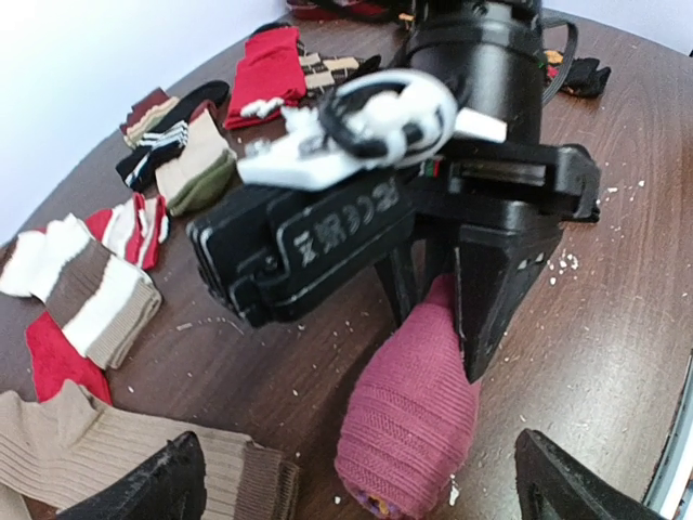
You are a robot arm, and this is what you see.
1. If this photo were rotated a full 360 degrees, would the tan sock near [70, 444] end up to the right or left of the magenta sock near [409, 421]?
left
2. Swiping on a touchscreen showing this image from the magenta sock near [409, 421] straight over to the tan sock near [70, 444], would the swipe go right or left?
left
